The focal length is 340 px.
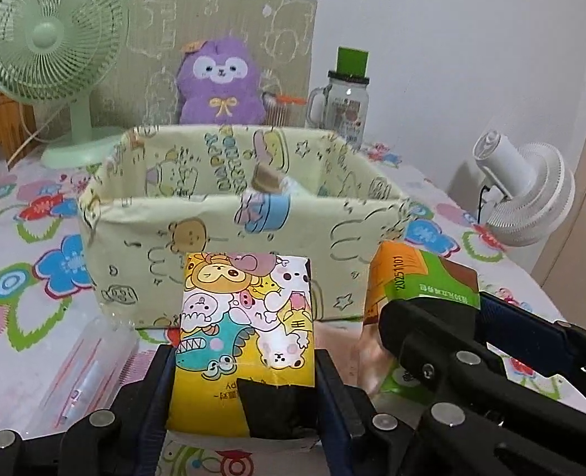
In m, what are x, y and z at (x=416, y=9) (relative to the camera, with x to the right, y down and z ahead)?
(0.291, -0.501, 0.597)

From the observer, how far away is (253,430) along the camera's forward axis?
86mm

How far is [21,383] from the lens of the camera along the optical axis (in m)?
0.151

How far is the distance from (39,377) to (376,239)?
9.09 inches

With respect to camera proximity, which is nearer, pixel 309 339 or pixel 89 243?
pixel 309 339

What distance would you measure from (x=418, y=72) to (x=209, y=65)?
1.533 feet

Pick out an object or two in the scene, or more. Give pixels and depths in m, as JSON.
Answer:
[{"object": "yellow cartoon tissue pack", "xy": [246, 340], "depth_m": 0.105}, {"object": "fabric box", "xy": [148, 239], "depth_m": 0.166}]

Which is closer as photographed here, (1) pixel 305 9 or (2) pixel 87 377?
(2) pixel 87 377

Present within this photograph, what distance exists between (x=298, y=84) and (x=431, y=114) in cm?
34.0

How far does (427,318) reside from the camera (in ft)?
0.335

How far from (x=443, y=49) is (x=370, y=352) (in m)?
0.795

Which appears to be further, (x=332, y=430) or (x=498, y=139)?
(x=498, y=139)

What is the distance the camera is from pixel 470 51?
673mm

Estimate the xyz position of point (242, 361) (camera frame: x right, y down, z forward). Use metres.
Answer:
(-0.015, 0.038, 0.099)

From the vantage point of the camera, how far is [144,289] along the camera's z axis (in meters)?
0.183

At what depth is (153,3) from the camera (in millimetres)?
480

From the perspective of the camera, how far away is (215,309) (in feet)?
0.363

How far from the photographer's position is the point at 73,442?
2.16 inches
